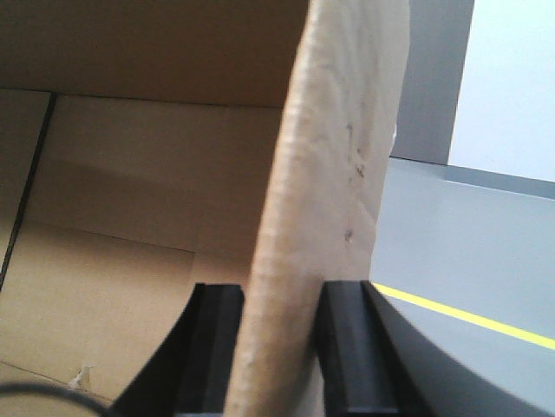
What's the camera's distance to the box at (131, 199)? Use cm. 39.1 centimetres.
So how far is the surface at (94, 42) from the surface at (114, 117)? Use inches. 5.3 inches.
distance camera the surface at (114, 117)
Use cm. 42.0 centimetres.
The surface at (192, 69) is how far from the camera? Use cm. 31.2 centimetres.
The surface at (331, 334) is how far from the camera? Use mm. 91 millimetres.
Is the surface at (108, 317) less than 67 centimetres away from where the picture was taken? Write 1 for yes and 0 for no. 1
